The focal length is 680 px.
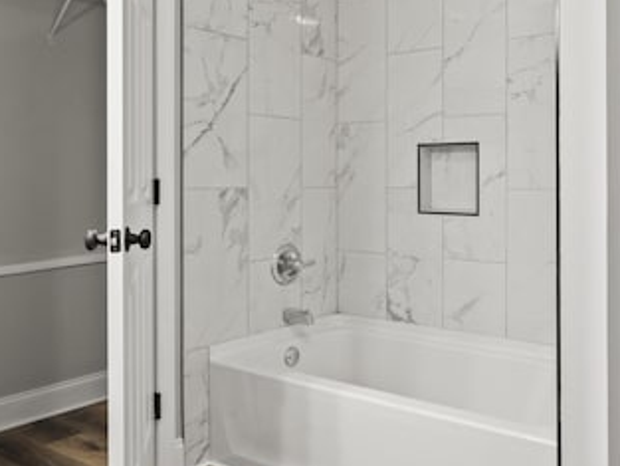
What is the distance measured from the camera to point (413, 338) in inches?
118

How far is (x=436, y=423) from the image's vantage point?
2.06 m

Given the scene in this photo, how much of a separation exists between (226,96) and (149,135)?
0.41m

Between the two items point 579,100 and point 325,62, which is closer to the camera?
point 579,100

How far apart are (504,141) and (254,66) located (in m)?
1.07

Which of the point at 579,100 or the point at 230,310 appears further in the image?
the point at 230,310

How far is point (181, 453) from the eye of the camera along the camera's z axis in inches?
107

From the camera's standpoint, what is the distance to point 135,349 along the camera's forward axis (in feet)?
7.25

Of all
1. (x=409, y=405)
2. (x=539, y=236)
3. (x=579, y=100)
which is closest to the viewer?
(x=579, y=100)

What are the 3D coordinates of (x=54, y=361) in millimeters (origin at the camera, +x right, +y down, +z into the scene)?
(-1177, 596, 3555)

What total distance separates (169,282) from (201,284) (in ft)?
0.47

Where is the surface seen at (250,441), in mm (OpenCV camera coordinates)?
(-203, 763, 2670)

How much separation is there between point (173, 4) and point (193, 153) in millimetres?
545

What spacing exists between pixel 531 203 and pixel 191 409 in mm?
1531

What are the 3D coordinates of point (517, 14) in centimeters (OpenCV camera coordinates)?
(83, -88, 259)

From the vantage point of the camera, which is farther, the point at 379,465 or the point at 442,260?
the point at 442,260

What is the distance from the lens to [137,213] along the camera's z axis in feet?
7.25

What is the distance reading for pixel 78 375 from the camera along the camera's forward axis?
12.0 ft

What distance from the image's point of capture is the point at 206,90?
2.69 m

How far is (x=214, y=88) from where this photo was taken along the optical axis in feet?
8.91

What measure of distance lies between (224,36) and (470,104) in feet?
3.37

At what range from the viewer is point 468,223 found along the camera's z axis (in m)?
2.84

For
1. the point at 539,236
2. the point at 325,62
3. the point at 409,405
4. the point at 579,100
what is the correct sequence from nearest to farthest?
the point at 579,100, the point at 409,405, the point at 539,236, the point at 325,62
